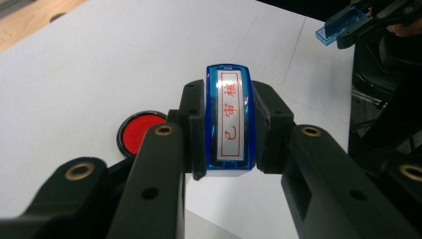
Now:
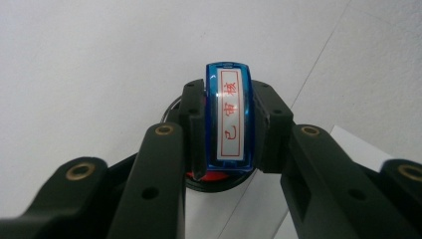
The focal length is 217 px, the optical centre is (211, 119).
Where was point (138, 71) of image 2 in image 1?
[105, 106]
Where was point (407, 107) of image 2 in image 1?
hidden
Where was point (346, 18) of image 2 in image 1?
hidden
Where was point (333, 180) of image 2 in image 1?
on the gripper
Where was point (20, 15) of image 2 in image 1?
[25, 77]
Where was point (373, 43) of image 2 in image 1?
hidden
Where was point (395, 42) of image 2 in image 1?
hidden
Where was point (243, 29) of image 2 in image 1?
[168, 84]
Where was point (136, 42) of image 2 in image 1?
[104, 91]
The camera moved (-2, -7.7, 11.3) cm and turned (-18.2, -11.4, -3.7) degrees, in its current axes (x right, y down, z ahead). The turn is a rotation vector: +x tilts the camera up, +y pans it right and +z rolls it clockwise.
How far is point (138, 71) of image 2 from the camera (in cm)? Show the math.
In image 1: (105, 106)
Lens distortion: small
Corrected for the turn = (105, 106) rotated by (18.2, 11.4, 3.7) degrees = (152, 31)
Disparity in y = 31 − 71 = -40 px
Pixels from centre = 31 − 119 = -88 px
Depth = (focal length × move down − pixels from centre × move ahead) ÷ disparity = (217 × (-7.7) − (-88) × 11.3) ÷ (-40) = (-1670.9 − (-994.4)) ÷ (-40) = -676.5 ÷ (-40) = 16.9 cm
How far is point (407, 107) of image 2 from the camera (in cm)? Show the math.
In image 1: hidden, so can't triangulate
Estimated depth ≈ 15.0 cm
